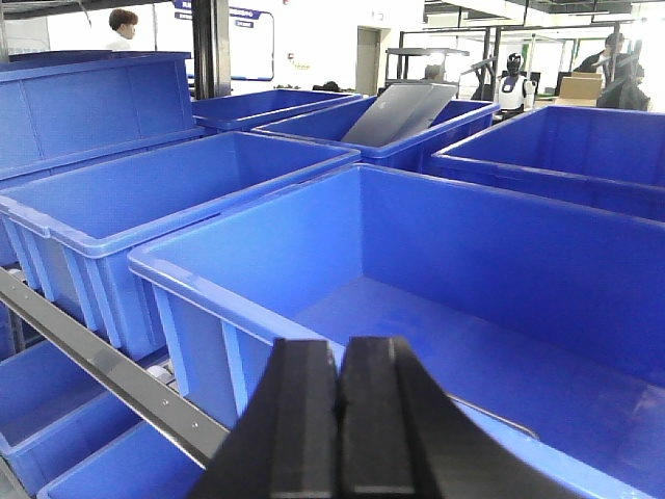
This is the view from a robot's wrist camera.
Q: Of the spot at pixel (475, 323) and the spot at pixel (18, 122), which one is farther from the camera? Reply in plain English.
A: The spot at pixel (18, 122).
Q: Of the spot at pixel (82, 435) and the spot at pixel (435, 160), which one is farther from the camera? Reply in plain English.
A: The spot at pixel (82, 435).
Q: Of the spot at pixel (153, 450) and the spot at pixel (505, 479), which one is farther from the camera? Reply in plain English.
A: The spot at pixel (153, 450).
